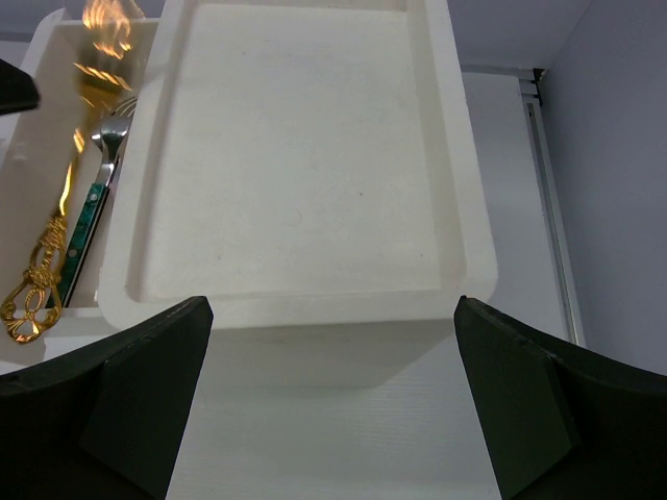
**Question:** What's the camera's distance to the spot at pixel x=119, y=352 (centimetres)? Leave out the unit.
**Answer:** 9.2

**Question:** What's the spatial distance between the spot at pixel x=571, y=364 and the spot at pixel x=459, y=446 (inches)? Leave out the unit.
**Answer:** 14.9

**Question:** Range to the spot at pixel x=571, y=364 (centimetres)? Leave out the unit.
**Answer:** 8.1

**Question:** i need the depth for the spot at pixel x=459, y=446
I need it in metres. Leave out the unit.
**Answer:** 0.407

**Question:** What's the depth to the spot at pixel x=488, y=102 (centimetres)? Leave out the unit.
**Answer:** 59.2

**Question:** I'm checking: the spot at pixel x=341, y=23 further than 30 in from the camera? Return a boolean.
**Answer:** false

